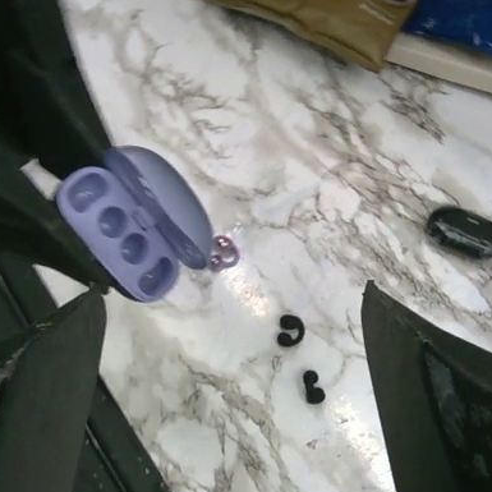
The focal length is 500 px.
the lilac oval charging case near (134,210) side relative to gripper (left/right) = left
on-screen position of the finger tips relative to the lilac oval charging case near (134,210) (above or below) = below
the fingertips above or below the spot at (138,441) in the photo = above
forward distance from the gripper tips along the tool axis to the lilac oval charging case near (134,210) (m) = 0.06
